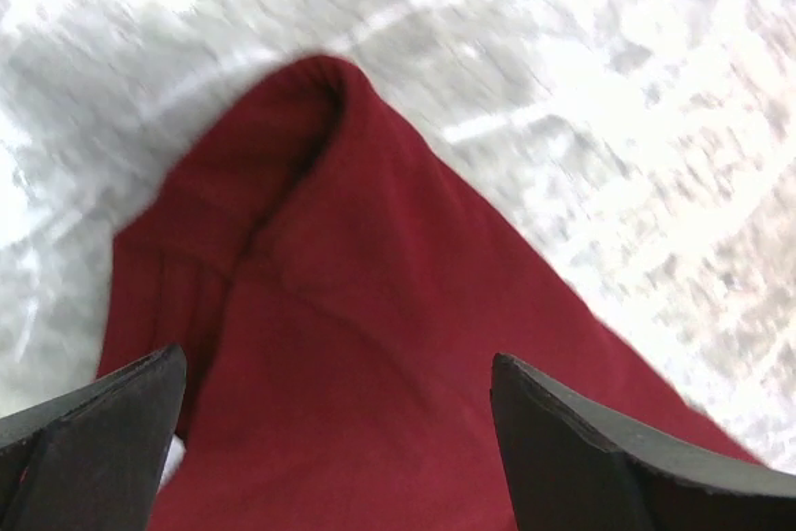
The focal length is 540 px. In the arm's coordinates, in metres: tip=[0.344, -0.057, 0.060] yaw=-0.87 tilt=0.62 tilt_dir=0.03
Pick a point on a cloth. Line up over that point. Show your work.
Cloth: at (338, 285)
Spot straight below the gripper: (288, 302)
Error right in the picture ≈ 0.018 m
Error up in the picture ≈ 0.004 m
Picture right, in the arm's axes = (cos(yaw), sin(yaw)) = (cos(-0.87), sin(-0.87)) = (0.645, -0.764)
Picture up, in the arm's axes = (-sin(yaw), cos(yaw)) = (0.764, 0.645)
Move = error right × picture right + error up × picture up = 0.018 × (0.645, -0.764) + 0.004 × (0.764, 0.645) = (0.015, -0.011) m
Goal = tip + move = (0.344, -0.057) + (0.015, -0.011) = (0.359, -0.068) m
Distance to move = √(0.015² + (-0.011)²) = 0.019 m
Lined up to begin with (within 0.02 m)? 0.019 < 0.02, so yes
